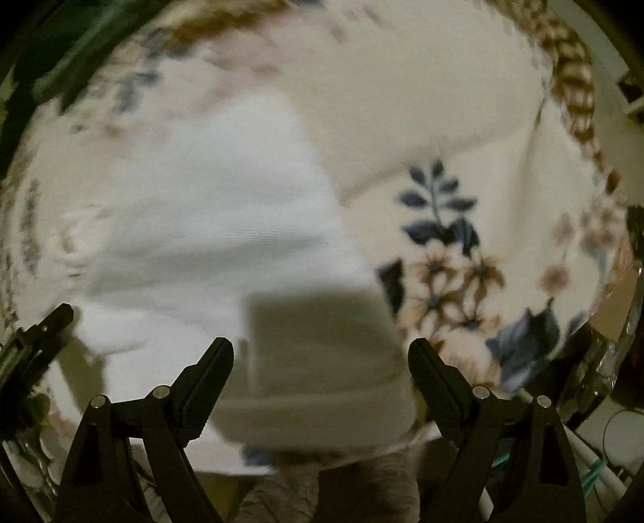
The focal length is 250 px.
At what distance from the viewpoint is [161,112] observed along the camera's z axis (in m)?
0.154

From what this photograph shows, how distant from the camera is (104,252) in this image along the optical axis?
6.93 inches

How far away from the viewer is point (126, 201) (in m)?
0.170

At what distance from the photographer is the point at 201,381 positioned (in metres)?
0.074

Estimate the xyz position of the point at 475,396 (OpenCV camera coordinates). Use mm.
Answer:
(52, 41, 61)

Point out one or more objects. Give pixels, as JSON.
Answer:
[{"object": "cream cloth", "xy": [402, 100]}, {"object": "pants", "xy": [209, 225]}]

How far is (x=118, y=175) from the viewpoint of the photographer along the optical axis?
6.40 inches

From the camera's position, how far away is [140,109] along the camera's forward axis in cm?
15.3

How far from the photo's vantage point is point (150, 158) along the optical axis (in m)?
0.161

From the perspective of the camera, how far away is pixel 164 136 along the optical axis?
15.9 cm
